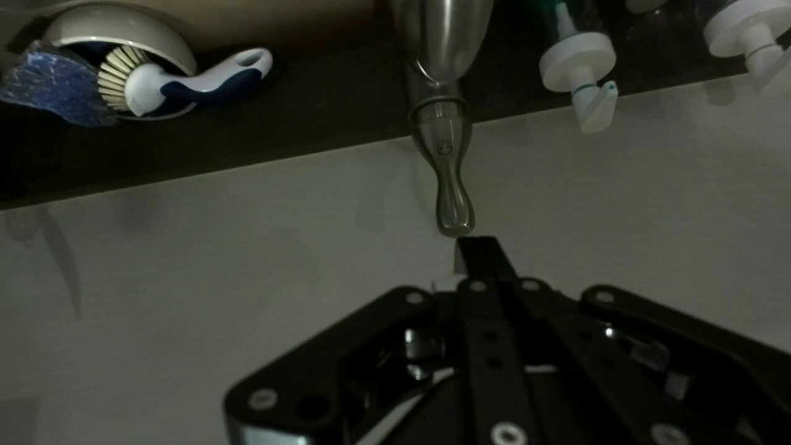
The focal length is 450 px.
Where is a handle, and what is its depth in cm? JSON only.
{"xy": [232, 78], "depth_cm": 42.7}
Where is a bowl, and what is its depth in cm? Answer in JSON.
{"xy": [91, 28], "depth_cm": 37.9}
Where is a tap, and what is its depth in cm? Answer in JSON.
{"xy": [440, 25], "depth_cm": 20.7}
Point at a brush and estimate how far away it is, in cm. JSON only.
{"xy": [136, 82], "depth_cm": 41.2}
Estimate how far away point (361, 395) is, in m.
0.102
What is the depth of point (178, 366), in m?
0.477
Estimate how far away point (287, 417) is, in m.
0.083
